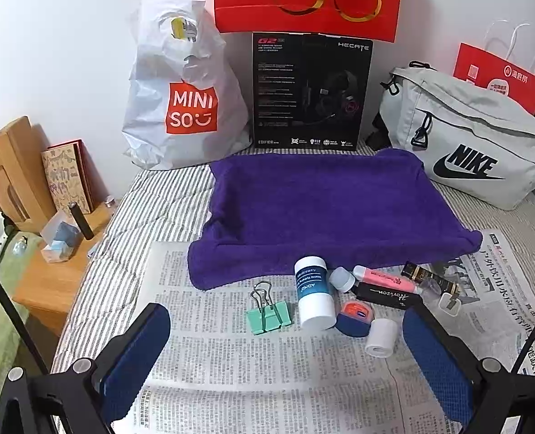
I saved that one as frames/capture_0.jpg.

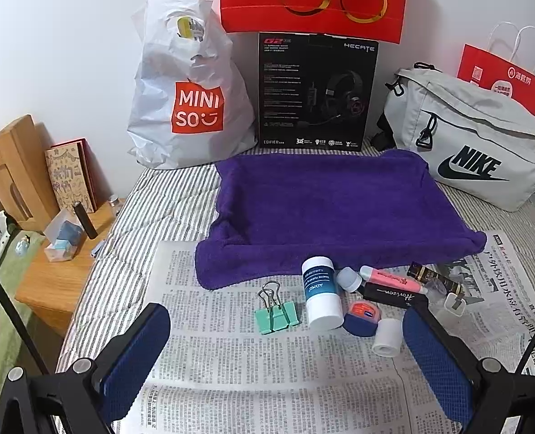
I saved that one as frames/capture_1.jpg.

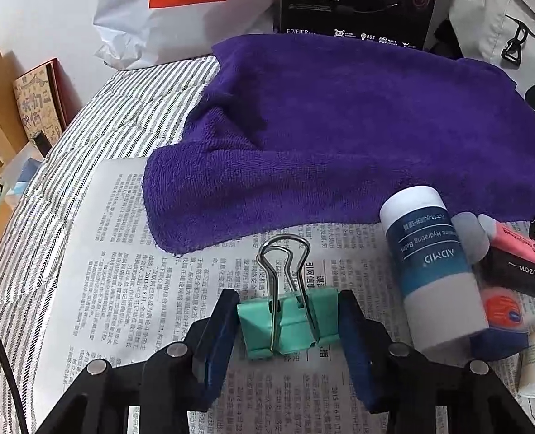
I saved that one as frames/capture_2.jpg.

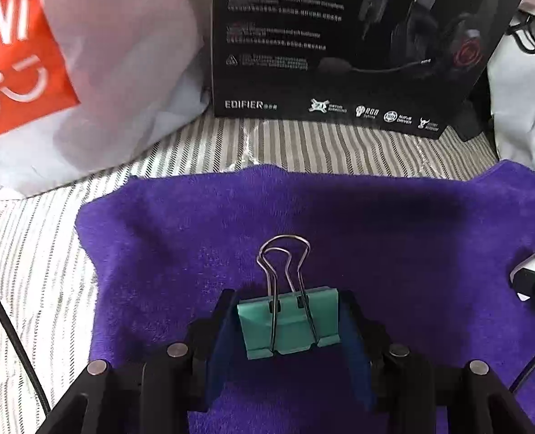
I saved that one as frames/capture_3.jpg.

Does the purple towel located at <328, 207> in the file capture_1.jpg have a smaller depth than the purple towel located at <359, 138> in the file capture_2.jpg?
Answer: Nope
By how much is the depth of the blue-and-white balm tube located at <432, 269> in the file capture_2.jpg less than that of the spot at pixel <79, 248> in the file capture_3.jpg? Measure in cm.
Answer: 4.9 centimetres
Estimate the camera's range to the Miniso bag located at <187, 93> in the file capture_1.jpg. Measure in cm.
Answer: 40.3 centimetres
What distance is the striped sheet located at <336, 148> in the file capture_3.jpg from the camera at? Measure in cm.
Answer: 20.5 centimetres
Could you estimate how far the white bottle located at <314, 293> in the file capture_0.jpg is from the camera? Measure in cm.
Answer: 26.6 centimetres
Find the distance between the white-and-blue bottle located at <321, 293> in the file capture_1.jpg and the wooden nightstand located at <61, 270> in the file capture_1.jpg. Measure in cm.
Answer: 63.3 centimetres
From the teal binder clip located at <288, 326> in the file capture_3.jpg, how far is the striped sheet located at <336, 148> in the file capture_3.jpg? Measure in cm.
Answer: 14.4 centimetres
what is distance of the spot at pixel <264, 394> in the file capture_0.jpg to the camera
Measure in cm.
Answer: 21.5 centimetres
